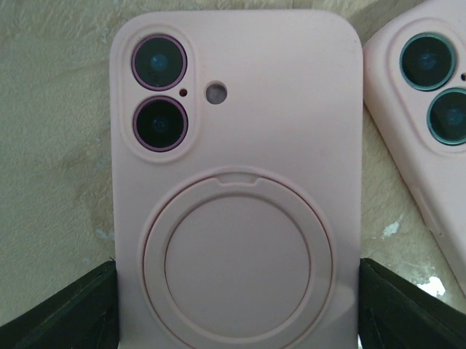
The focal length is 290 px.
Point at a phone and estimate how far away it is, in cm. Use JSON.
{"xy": [237, 105], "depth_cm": 8.1}
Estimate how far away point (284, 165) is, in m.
0.082
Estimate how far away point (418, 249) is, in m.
0.094
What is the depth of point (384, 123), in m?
0.085
